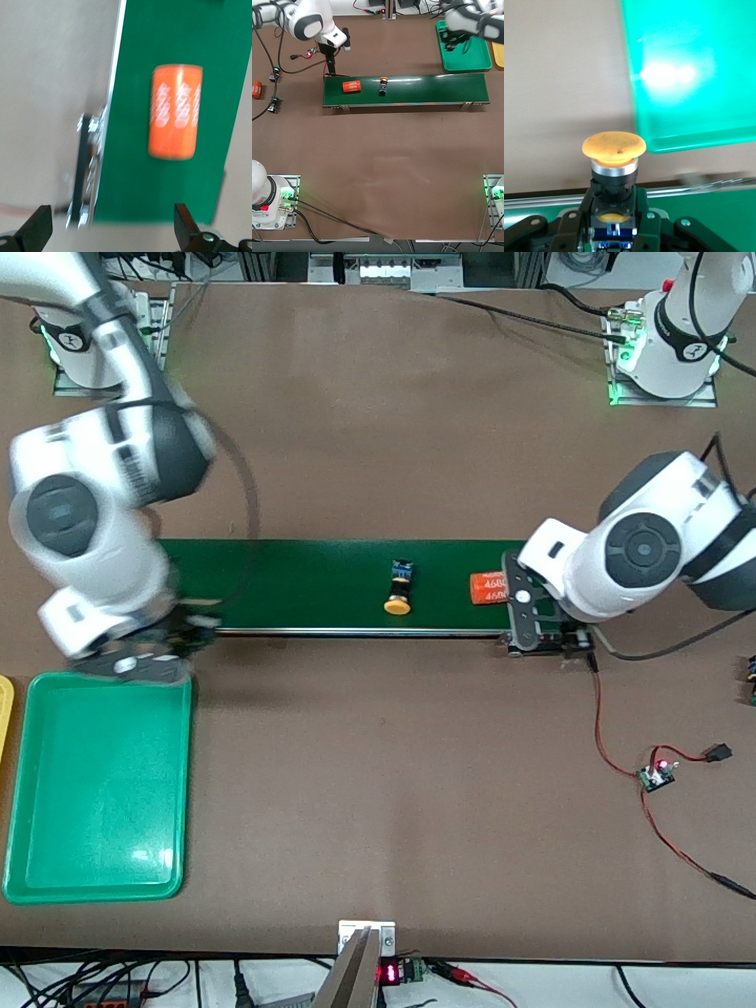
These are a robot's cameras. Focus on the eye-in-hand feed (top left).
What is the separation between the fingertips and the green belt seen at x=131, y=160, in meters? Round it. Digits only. 0.07
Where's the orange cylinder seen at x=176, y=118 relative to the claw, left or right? right
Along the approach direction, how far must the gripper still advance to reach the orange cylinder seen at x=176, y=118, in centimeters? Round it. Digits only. 5
